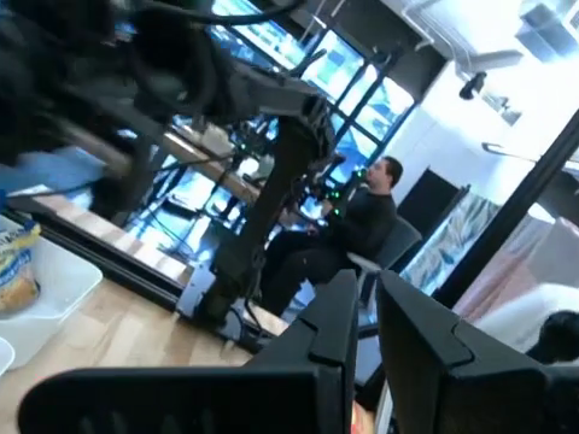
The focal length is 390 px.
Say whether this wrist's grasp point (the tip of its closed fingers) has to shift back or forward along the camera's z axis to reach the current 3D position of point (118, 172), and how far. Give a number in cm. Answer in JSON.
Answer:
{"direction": "forward", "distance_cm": 14.7}

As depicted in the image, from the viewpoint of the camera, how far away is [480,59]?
4216 mm

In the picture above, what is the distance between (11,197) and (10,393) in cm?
38.3

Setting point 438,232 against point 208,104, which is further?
point 438,232

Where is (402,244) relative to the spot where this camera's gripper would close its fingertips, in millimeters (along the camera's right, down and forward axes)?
(783, 173, 2601)

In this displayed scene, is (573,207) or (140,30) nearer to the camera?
(140,30)

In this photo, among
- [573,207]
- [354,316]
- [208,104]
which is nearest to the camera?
[354,316]

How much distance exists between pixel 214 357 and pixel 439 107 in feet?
15.31

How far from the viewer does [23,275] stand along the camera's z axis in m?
0.51

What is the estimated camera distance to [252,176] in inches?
84.08

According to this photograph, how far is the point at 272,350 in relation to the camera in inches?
2.53

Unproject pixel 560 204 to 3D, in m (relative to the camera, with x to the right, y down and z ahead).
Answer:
(2.720, -0.129, 3.637)

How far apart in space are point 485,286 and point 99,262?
9.648ft

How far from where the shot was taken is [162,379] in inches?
1.41

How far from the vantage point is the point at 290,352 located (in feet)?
0.20

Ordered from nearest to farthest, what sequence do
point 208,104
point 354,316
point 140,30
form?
1. point 354,316
2. point 140,30
3. point 208,104

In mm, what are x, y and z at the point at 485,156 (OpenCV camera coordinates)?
(2349, -732, 4452)

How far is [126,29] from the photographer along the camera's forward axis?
25.2 centimetres

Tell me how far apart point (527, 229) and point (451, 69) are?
2.55 meters

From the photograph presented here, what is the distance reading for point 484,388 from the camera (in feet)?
0.14

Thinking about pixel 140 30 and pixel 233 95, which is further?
pixel 233 95

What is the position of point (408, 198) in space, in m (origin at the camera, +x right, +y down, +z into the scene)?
(1.475, -0.231, 4.711)

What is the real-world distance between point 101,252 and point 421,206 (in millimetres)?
4327

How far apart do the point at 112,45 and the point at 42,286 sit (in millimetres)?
422

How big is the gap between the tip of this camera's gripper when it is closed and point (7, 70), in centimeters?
22.9

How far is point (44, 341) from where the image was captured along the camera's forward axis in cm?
46.1

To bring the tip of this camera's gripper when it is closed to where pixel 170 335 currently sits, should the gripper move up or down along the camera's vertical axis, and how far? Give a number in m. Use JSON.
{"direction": "down", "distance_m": 0.174}
